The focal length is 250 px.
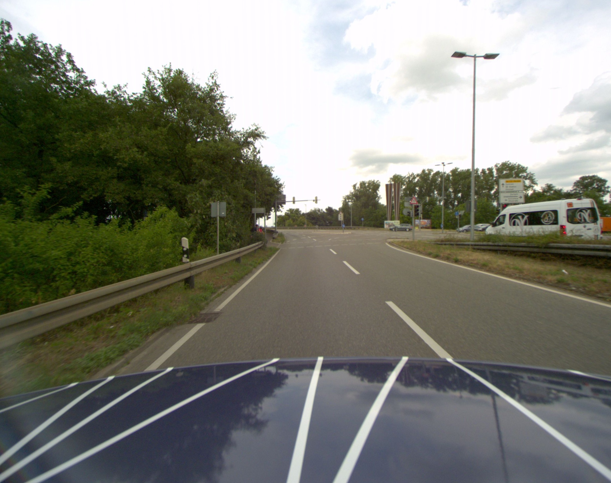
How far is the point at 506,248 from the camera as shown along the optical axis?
374 inches

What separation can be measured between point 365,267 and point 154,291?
735 centimetres

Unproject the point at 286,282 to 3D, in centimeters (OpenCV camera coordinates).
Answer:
(-59, 126, 798)

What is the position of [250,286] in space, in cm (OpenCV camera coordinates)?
(-162, 133, 768)

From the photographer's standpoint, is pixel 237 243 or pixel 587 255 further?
pixel 237 243

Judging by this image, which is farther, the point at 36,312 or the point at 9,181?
the point at 9,181

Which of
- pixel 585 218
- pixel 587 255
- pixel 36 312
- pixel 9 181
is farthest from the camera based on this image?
pixel 585 218

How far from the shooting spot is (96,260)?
552cm

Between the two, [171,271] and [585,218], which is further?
[585,218]

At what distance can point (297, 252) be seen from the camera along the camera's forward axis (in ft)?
56.7

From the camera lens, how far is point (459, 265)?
8.75 meters

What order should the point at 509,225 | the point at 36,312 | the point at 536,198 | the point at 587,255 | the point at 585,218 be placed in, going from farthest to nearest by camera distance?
1. the point at 536,198
2. the point at 509,225
3. the point at 585,218
4. the point at 587,255
5. the point at 36,312

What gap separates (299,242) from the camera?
2596 centimetres

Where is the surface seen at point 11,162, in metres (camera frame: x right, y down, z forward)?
(-13.93, -3.76, 12.70)

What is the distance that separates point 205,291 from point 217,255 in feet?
17.0

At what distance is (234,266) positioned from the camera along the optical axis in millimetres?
9570

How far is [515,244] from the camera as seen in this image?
922 cm

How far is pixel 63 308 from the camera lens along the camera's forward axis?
17.6 feet

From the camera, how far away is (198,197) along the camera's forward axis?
12007 millimetres

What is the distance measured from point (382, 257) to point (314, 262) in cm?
355

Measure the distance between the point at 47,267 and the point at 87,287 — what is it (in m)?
2.01

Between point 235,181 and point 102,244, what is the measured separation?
10106 mm

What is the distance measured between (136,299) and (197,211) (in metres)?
7.78
